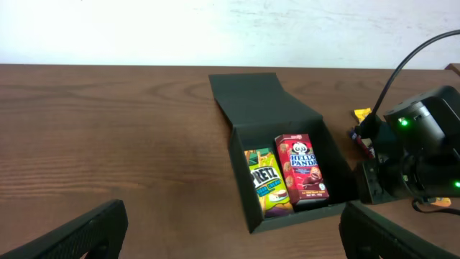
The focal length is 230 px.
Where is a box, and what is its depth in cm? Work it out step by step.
Location: (266, 114)
Opposite edges: (230, 156), (328, 130)
Span in the image = √((328 − 230)² + (156 − 130)²) = 101 px
Physical span ≈ 21.3 cm
Distance from the camera = focal length × physical span / span in the image = 230 × 21.3 / 101 = 48.5 cm
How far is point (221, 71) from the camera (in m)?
0.67
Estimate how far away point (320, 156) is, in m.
0.50
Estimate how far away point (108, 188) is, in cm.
42.3
